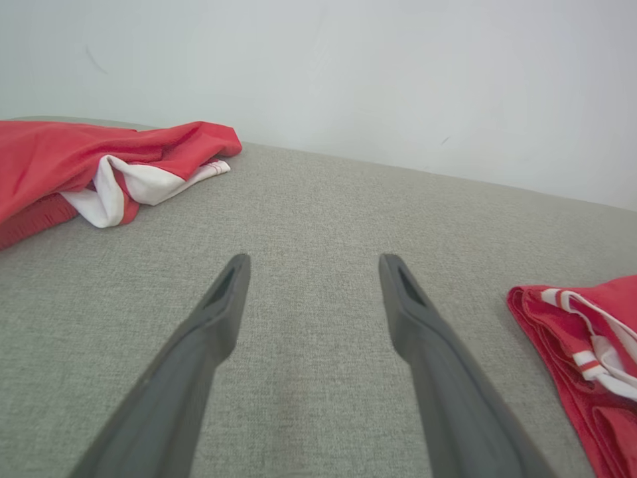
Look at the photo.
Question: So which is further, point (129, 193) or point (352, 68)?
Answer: point (352, 68)

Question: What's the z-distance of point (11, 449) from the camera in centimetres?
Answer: 12.3

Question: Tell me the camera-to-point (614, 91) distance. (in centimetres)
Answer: 54.2

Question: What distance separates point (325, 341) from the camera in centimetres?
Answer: 18.7

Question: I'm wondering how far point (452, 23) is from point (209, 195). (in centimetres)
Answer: 43.7

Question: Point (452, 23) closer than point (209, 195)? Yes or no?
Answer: no

